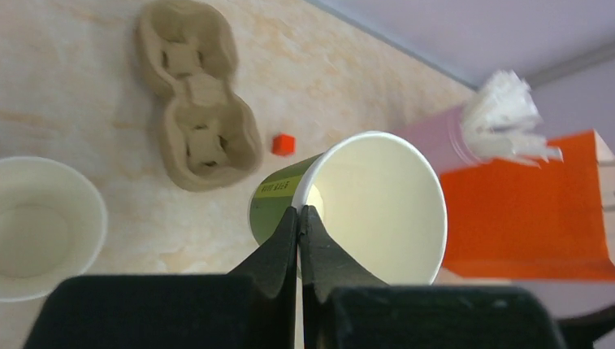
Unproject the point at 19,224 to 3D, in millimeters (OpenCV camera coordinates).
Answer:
(-246, 42, 293)

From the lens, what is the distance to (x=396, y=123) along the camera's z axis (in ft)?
2.322

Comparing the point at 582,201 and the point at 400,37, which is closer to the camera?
the point at 582,201

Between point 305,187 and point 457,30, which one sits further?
point 457,30

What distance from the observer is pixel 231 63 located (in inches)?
16.15

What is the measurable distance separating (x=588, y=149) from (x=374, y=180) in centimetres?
52.2

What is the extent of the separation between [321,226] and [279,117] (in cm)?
43.5

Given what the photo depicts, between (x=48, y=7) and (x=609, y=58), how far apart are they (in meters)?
1.060

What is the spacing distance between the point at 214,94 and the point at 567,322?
18.20 inches

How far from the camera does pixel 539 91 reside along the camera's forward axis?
91.0 cm

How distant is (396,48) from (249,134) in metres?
0.526

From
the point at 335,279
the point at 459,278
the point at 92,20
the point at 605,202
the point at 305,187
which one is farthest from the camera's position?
the point at 459,278

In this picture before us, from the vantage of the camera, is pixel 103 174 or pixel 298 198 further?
pixel 103 174

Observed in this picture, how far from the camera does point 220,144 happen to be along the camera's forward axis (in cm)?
42.7

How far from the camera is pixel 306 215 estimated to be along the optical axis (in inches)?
5.19

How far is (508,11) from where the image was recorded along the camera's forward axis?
2.317 ft

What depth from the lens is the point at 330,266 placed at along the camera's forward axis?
0.276ft

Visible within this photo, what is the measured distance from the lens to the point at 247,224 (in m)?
0.468

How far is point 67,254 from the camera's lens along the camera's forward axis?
0.991 ft

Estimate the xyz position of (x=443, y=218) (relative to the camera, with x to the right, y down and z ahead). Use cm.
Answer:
(7.1, 2.3, 18.5)

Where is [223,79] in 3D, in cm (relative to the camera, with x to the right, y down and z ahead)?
(-9.8, -11.2, 40.8)

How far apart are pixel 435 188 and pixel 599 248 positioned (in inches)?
17.48

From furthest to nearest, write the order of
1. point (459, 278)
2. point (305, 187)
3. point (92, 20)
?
1. point (459, 278)
2. point (92, 20)
3. point (305, 187)
